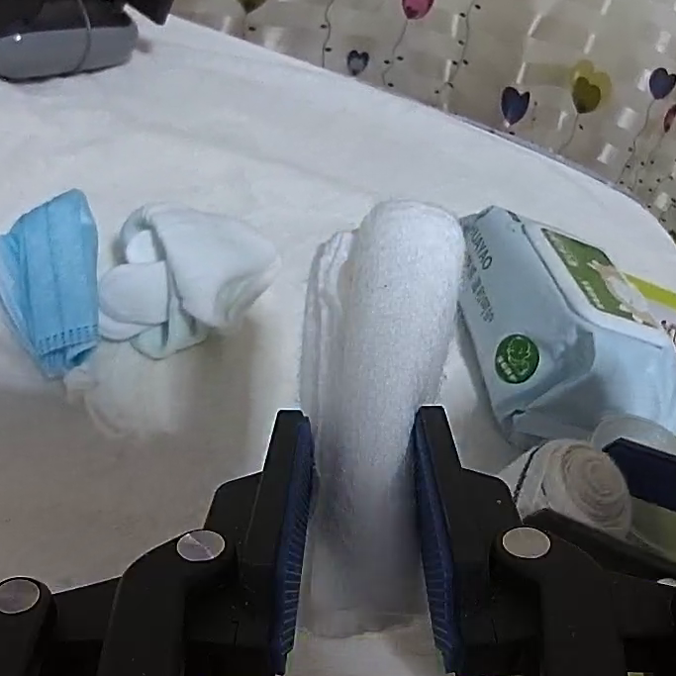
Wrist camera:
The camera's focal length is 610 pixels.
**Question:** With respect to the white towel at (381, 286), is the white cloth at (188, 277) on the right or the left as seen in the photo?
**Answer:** left

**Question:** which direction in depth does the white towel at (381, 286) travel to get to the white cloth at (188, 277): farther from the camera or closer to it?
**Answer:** farther

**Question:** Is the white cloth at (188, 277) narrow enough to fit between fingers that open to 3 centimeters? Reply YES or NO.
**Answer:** NO.

